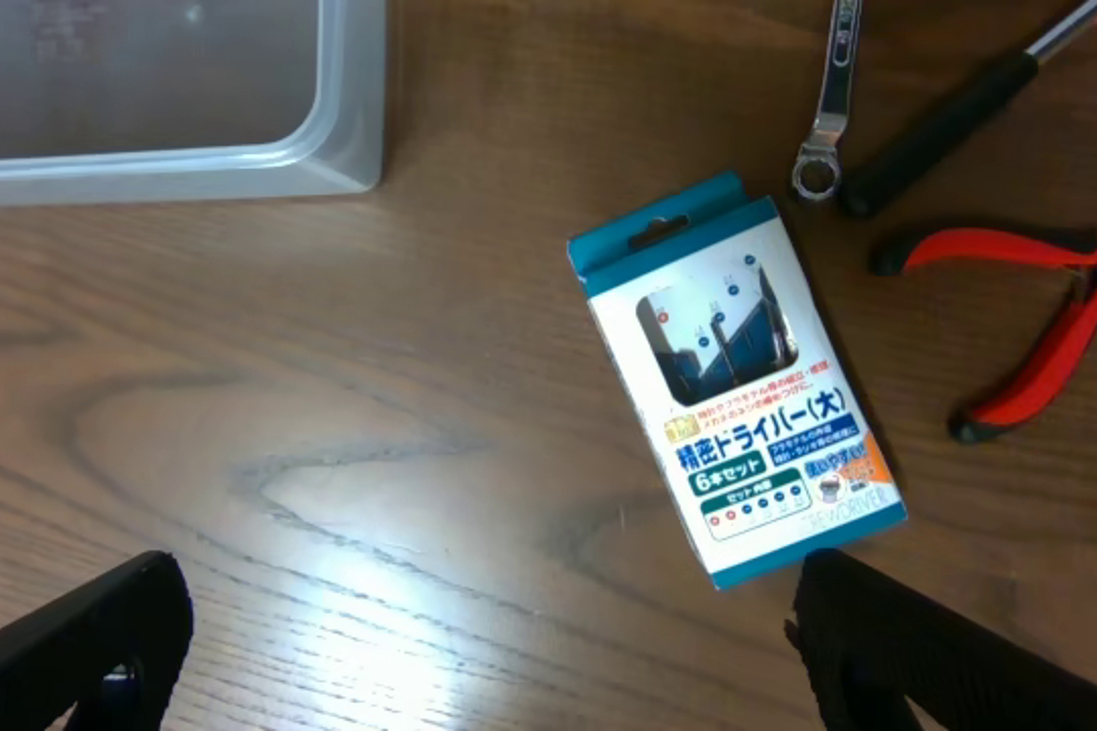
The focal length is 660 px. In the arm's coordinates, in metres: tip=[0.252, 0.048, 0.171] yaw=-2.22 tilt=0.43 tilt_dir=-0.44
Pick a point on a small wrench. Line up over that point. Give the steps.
Small wrench: at (831, 102)
Spot straight below the gripper: (525, 443)
Offset right in the picture ≈ 0.119 m
Offset up in the picture ≈ 0.136 m
Picture right, in the arm's axes = (cos(yaw), sin(yaw)) = (cos(-2.22), sin(-2.22)) = (-0.605, -0.797)
Picture up, in the arm's axes = (-sin(yaw), cos(yaw)) = (0.797, -0.605)
Move = offset right × picture right + offset up × picture up = 0.119 × (-0.605, -0.797) + 0.136 × (0.797, -0.605) = (0.036, -0.177) m
Target = tip + move = (0.252, 0.048) + (0.036, -0.177) = (0.288, -0.129) m
Length of the move = √(0.036² + (-0.177)²) = 0.181 m
Lined up to begin with (within 0.02 m)? 0.181 ≥ 0.02, so no
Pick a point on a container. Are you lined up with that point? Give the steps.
Container: at (100, 173)
Spot straight below the gripper: (525, 443)
Offset right in the picture ≈ -0.133 m
Offset up in the picture ≈ 0.095 m
Picture right, in the arm's axes = (cos(yaw), sin(yaw)) = (cos(-2.22), sin(-2.22)) = (-0.605, -0.797)
Picture up, in the arm's axes = (-sin(yaw), cos(yaw)) = (0.797, -0.605)
Move = offset right × picture right + offset up × picture up = -0.133 × (-0.605, -0.797) + 0.095 × (0.797, -0.605) = (0.156, 0.049) m
Target = tip + move = (0.252, 0.048) + (0.156, 0.049) = (0.408, 0.097) m
Length of the move = √(0.156² + 0.049²) = 0.164 m
Lined up (within 0.02 m)? 0.164 ≥ 0.02, so no
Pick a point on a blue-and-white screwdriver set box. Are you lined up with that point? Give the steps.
Blue-and-white screwdriver set box: at (740, 378)
Spot straight below the gripper: (525, 443)
Offset right in the picture ≈ 0.082 m
Offset up in the picture ≈ 0.028 m
Picture right, in the arm's axes = (cos(yaw), sin(yaw)) = (cos(-2.22), sin(-2.22)) = (-0.605, -0.797)
Picture up, in the arm's axes = (-sin(yaw), cos(yaw)) = (0.797, -0.605)
Move = offset right × picture right + offset up × picture up = 0.082 × (-0.605, -0.797) + 0.028 × (0.797, -0.605) = (-0.027, -0.082) m
Target = tip + move = (0.252, 0.048) + (-0.027, -0.082) = (0.225, -0.034) m
Length of the move = √((-0.027)² + (-0.082)²) = 0.086 m
Lined up (within 0.02 m)? 0.086 ≥ 0.02, so no
